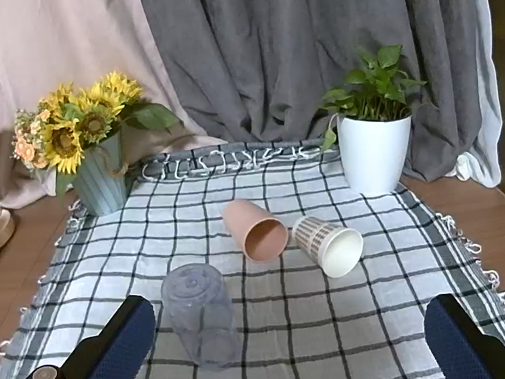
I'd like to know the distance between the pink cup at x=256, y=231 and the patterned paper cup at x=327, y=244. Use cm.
13.5 cm

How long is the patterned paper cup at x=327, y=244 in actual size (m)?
0.103 m

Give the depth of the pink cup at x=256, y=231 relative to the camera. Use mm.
577 mm

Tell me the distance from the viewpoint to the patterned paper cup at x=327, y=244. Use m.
0.492 m

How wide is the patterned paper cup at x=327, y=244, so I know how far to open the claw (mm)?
62 mm

